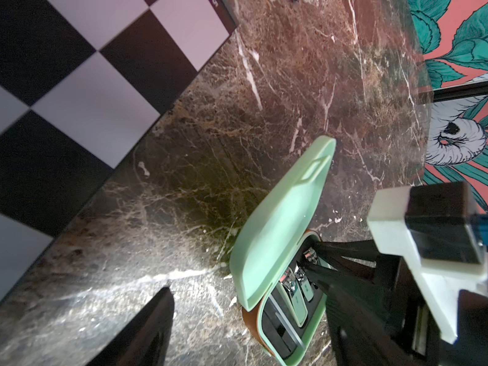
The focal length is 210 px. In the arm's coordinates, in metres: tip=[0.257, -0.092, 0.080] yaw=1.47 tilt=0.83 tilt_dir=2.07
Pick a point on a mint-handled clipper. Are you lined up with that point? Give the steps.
Mint-handled clipper: pixel (291, 293)
Where the gripper would land, going straight down: (185, 254)
Offset right in the image ≈ 0.101 m
Offset up in the image ≈ -0.058 m
Image right, in the arm's axes = (cos(yaw), sin(yaw)) = (cos(1.47), sin(1.47)) = (0.101, 0.995)
Image up, in the arm's axes = (-sin(yaw), cos(yaw)) = (-0.995, 0.101)
Move = offset right × image right + offset up × image up = 0.101 × (0.101, 0.995) + (-0.058) × (-0.995, 0.101) = (0.068, 0.095) m
Target = tip + move = (0.257, -0.092) + (0.068, 0.095) = (0.325, 0.003) m
Distance to move = √(0.068² + 0.095²) = 0.117 m
Lined up (within 0.02 m)? 0.117 ≥ 0.02, so no
